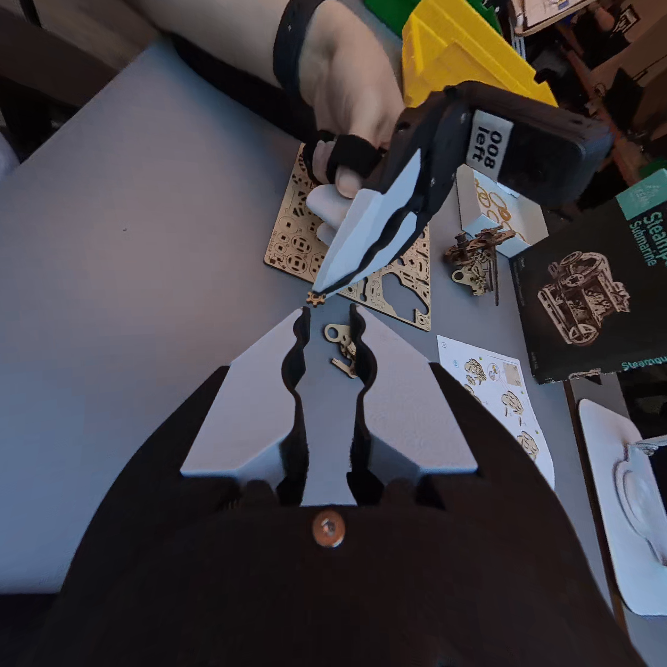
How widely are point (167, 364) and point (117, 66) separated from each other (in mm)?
1515

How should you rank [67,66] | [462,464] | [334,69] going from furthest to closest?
[67,66] > [334,69] > [462,464]

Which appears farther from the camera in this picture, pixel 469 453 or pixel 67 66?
pixel 67 66

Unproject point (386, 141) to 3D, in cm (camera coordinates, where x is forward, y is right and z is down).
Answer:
(19.9, 3.8, -13.7)

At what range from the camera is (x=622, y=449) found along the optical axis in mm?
388

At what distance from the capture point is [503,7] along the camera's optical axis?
820 mm

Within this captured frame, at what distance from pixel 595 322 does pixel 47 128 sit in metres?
0.723

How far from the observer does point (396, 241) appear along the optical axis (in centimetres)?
19.7

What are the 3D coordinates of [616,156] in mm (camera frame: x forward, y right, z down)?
(1588, 1604, -1004)

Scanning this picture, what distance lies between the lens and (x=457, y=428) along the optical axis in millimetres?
73

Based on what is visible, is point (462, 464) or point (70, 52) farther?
point (70, 52)

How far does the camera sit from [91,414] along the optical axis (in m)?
0.148

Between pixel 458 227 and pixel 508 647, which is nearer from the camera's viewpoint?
pixel 508 647

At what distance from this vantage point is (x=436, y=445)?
0.225ft

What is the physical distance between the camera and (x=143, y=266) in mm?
186

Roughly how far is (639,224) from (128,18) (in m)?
1.875

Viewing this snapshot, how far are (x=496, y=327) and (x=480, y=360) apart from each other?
68 millimetres

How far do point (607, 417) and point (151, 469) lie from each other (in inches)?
21.82

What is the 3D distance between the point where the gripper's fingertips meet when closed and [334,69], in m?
0.184

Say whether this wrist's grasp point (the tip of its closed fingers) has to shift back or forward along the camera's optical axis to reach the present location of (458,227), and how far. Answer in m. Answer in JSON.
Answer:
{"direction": "forward", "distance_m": 0.246}

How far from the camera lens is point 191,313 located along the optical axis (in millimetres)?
189

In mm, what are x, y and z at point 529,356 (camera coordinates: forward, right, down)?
(365, 256, 30)

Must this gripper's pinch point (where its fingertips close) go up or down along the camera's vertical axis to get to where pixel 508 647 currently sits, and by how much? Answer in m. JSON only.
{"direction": "down", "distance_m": 0.056}

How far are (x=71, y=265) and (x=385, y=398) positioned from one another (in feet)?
0.658

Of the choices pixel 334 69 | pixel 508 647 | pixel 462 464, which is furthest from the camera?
pixel 334 69

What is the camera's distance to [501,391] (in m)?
0.314

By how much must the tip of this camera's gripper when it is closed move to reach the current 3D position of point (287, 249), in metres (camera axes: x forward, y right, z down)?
(0.090, -0.039, -0.060)
